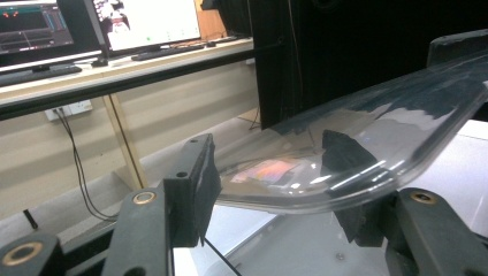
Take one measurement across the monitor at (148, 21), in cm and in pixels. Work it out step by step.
Real span: about 58.2 cm
Edges: (101, 28), (195, 15)
Span in pixels = sqrt((195 - 101)^2 + (28 - 15)^2) = 95 px
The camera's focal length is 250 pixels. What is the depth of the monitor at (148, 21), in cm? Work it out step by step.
Depth = focal length * real span / span in pixels = 250 * 58.2 / 95 = 153.2 cm
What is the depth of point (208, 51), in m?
1.482
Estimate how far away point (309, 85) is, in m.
1.475
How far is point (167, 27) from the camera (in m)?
1.566
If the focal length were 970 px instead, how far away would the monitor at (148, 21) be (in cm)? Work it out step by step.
Depth = focal length * real span / span in pixels = 970 * 58.2 / 95 = 594.3 cm
